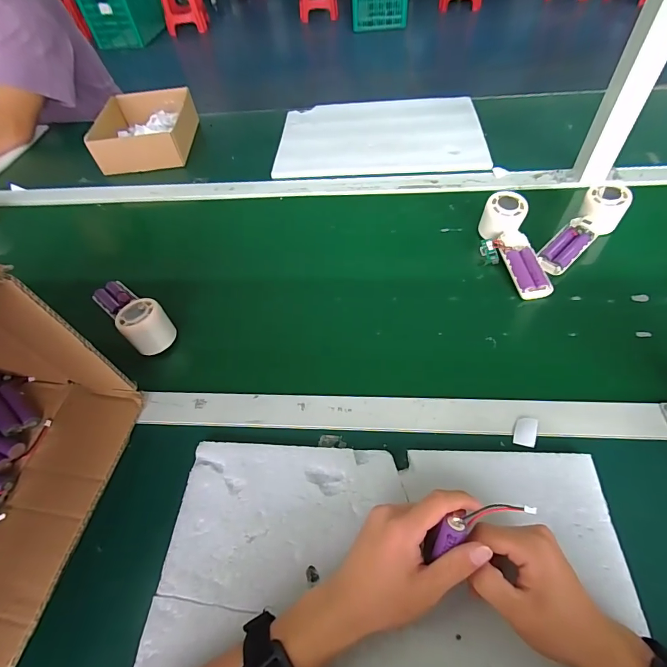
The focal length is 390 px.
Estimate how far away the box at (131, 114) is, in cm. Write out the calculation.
Edge pixels: (84, 136), (194, 136)
True span ≈ 23.6 cm
Apparent span = 194 − 84 = 110 px
Depth = focal length × true span ÷ apparent span = 390 × 23.6 ÷ 110 = 83.7 cm
